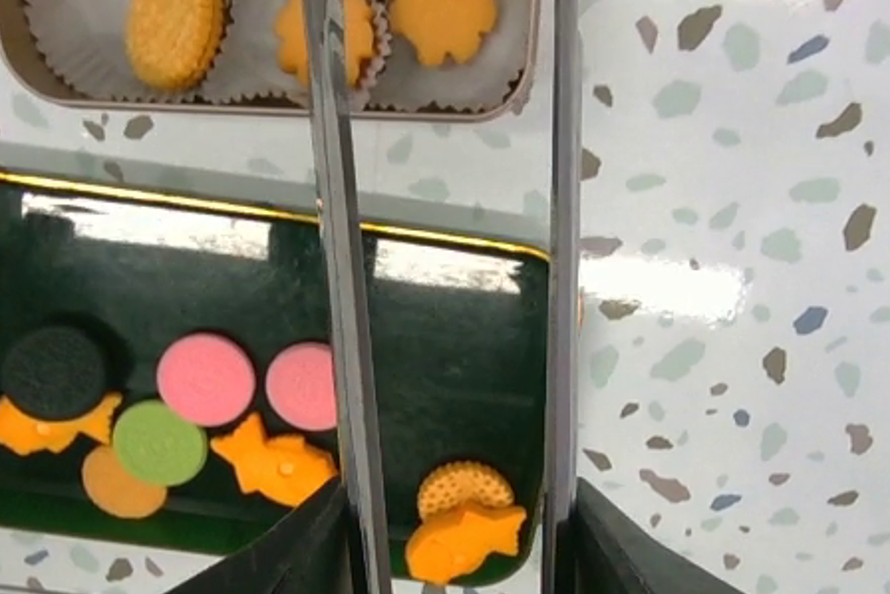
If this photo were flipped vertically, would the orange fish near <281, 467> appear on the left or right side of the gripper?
left

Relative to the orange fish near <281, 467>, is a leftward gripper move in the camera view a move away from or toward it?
toward

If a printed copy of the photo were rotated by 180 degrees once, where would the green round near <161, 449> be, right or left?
right

